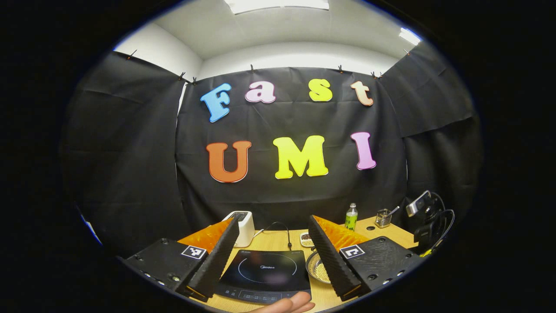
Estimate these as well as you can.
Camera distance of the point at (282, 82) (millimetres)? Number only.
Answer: 902
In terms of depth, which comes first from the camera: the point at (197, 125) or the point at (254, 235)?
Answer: point at (254, 235)
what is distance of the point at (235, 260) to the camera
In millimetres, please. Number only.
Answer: 398
